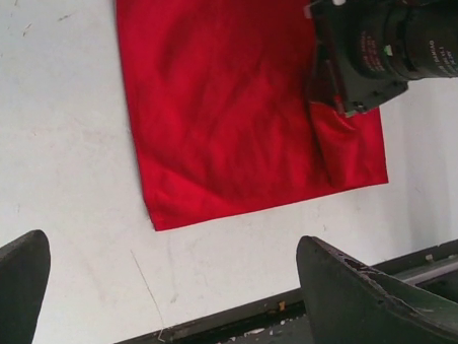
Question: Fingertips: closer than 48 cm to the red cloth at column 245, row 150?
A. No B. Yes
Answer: B

